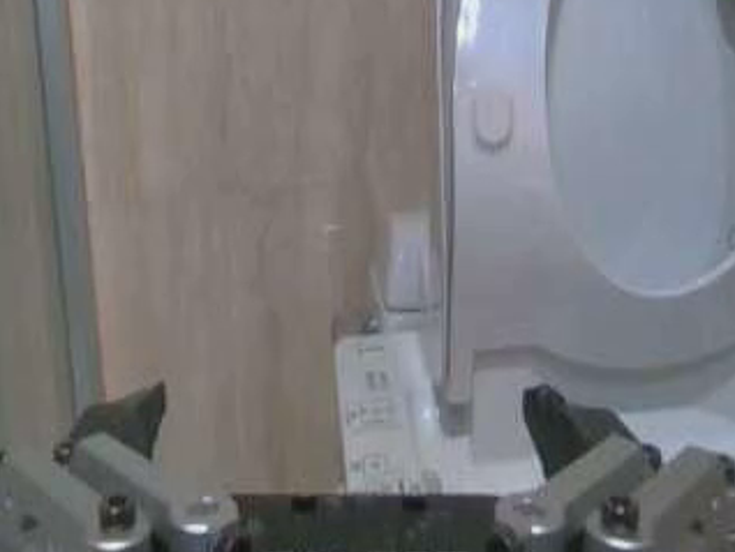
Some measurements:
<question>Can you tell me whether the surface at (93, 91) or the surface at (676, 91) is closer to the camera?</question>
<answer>surface at (676, 91)</answer>
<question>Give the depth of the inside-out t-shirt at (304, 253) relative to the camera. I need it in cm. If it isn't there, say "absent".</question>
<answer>absent</answer>
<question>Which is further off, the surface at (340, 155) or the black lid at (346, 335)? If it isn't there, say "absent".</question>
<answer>absent</answer>
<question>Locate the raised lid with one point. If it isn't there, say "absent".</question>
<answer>(655, 72)</answer>
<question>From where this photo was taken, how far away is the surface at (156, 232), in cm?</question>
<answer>93.8</answer>
